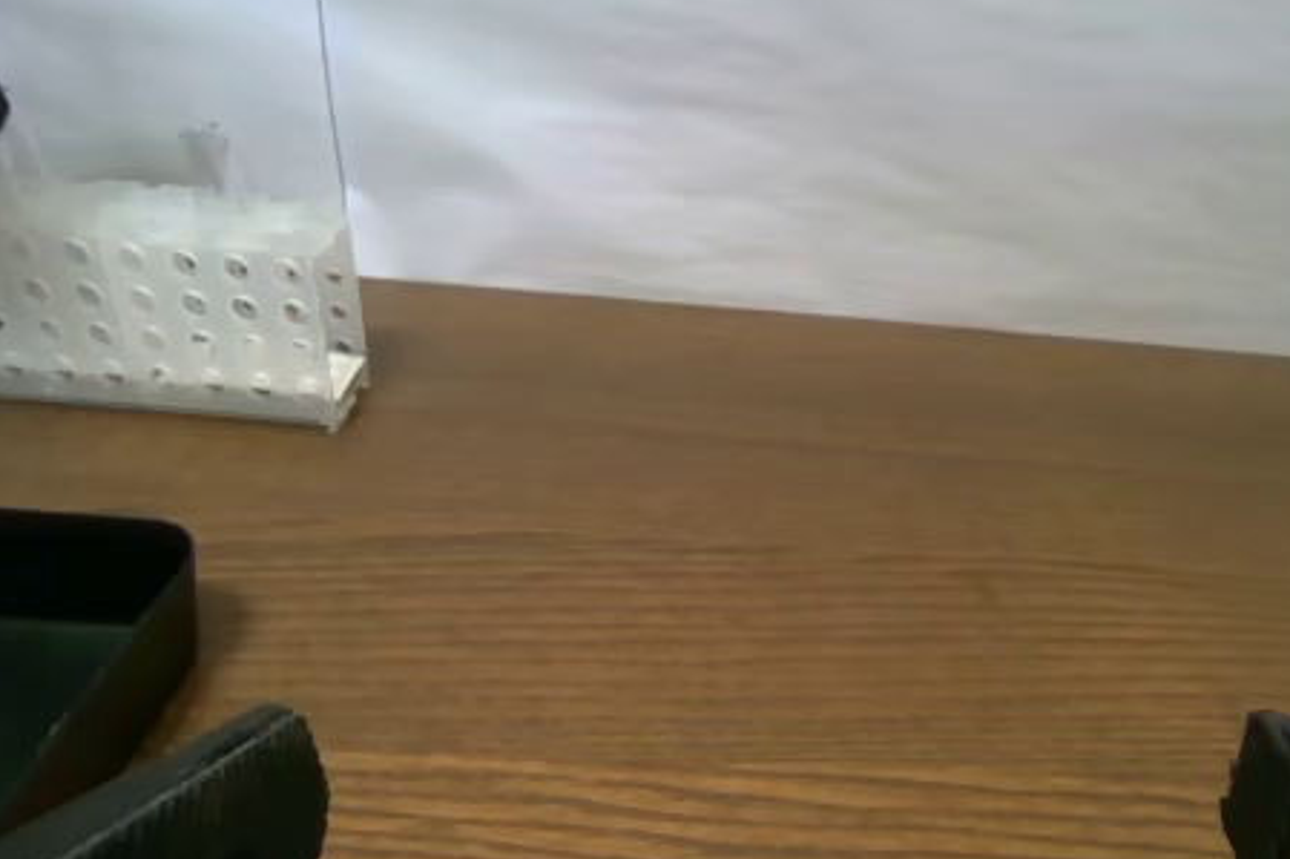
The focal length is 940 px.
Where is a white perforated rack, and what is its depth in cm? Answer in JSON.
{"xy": [107, 294], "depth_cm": 41.0}
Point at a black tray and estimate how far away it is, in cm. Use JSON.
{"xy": [24, 604], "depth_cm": 32.1}
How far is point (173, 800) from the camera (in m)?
0.077
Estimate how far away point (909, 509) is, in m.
0.451
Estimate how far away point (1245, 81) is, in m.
0.559
